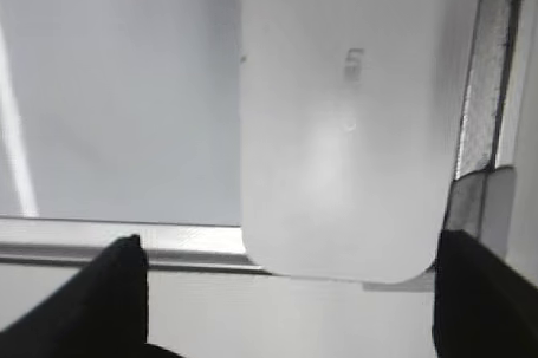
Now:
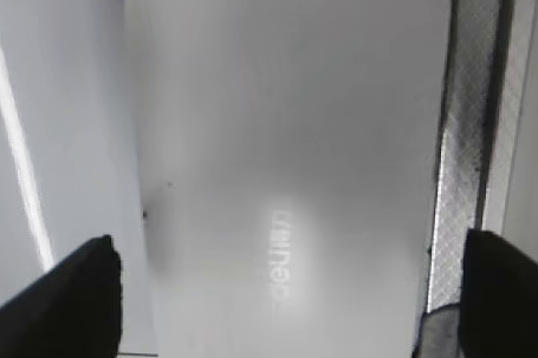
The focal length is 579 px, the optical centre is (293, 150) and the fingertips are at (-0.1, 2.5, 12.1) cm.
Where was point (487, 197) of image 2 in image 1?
[511, 72]
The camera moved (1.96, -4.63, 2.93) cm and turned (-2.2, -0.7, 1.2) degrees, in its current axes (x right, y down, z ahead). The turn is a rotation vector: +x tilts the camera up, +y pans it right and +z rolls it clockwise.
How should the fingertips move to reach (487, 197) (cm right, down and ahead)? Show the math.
Match in image 1: (511, 72)
Lens distortion: small
Without the rotation = (511, 72) rotated by (2.2, 0.7, -1.2) degrees = (519, 44)
Disparity in y = 44 - 197 = -153 px
Pixels from centre = 44 - 150 = -106 px
Depth = (focal length × move down - pixels from centre × move ahead) / disparity = (579 × (-4.63) - (-106) × 2.93) / (-153) = (-2680.77 - (-310.58)) / (-153) = -2370.19 / (-153) = 15.5 cm
Right of the camera = (x - centre x) × depth / focal length = (487 - 293) × 15.5 / 579 = 5.2 cm
Down from the camera = (y - centre y) × depth / focal length = (197 - 150) × 15.5 / 579 = 1.3 cm
From the fingertips = (right, down, depth) - fingertips = (5.2, 1.3, 15.5) - (-0.1, 2.5, 12.1) = (5.3, -1.2, 3.4) cm
Between the fingers? no
